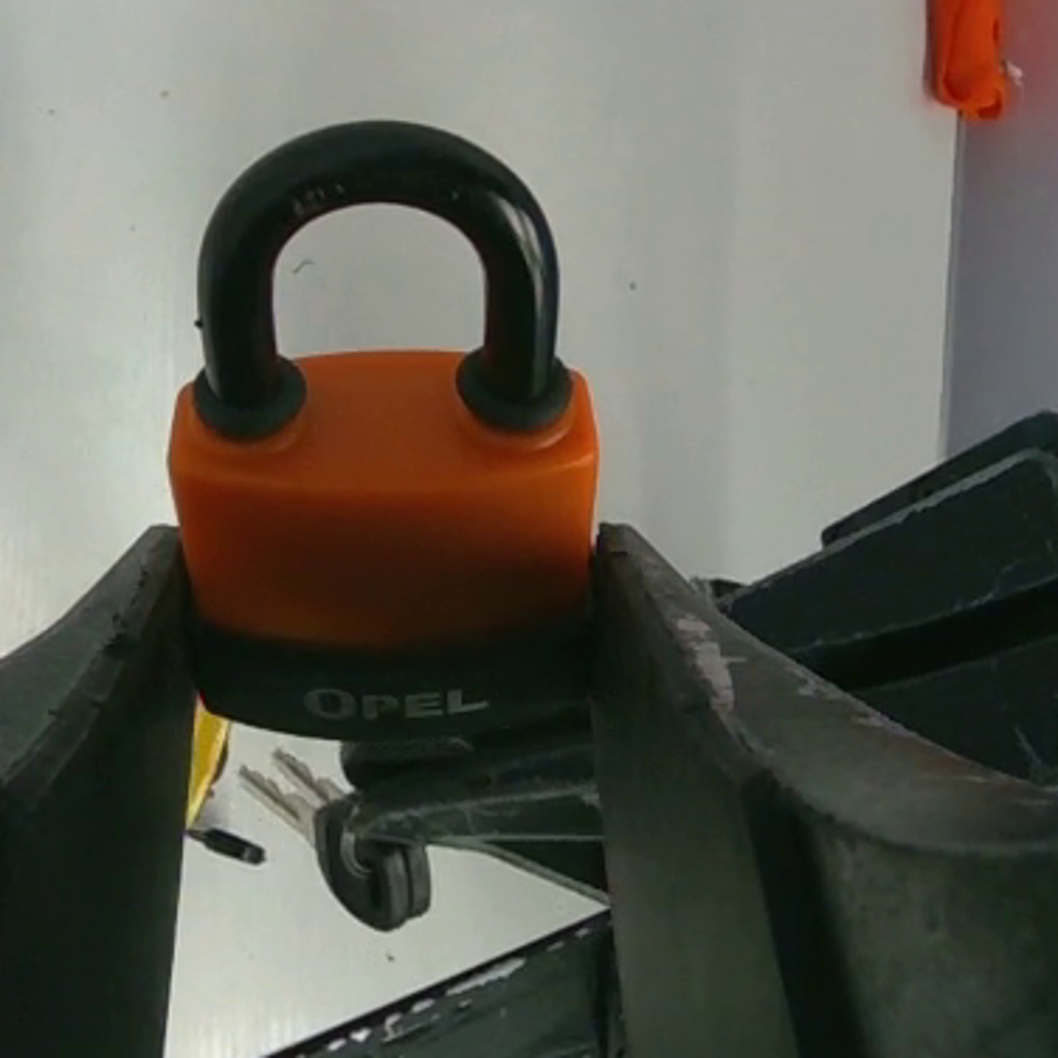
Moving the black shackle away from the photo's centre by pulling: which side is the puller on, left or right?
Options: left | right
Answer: left
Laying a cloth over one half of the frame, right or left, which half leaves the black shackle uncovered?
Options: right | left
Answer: right
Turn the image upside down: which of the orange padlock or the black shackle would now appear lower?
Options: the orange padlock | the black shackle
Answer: the black shackle
